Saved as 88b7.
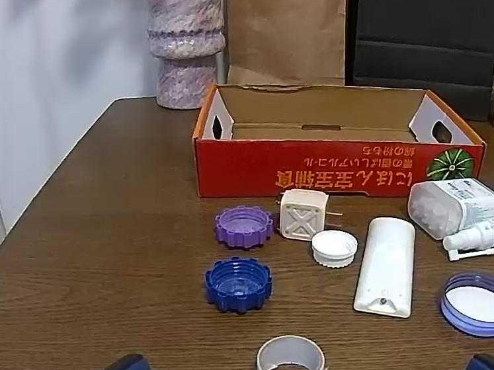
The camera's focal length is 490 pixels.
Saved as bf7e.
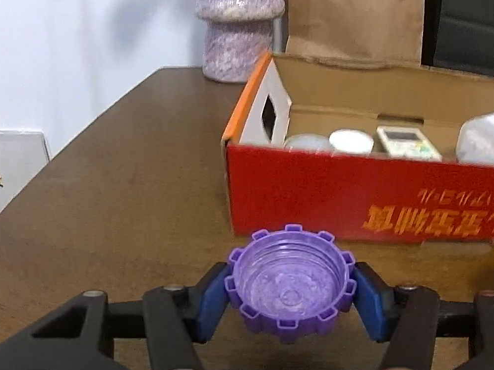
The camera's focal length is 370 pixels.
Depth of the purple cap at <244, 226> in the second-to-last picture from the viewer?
467 millimetres.
